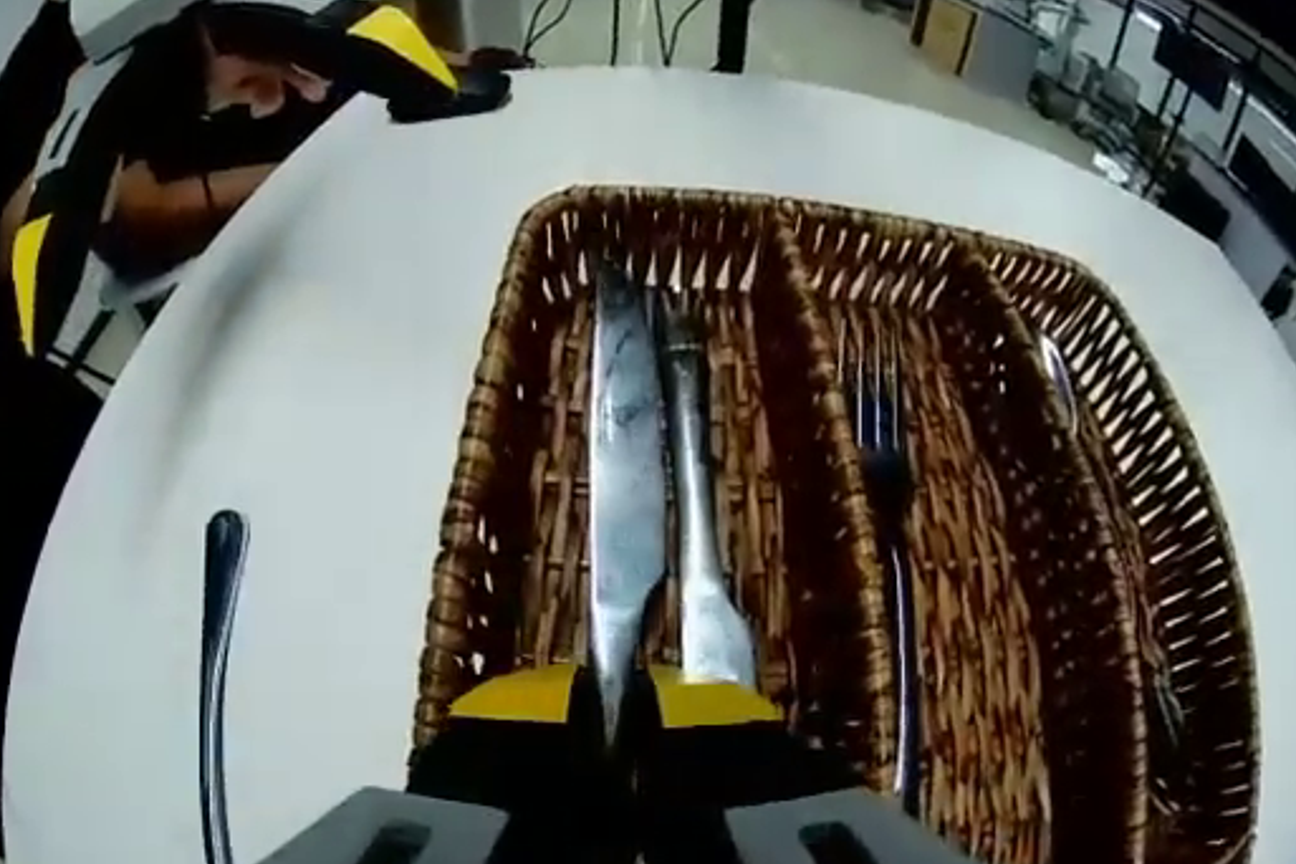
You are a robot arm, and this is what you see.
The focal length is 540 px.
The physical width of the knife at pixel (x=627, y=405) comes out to 20 millimetres.
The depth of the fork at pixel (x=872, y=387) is 173 millimetres.
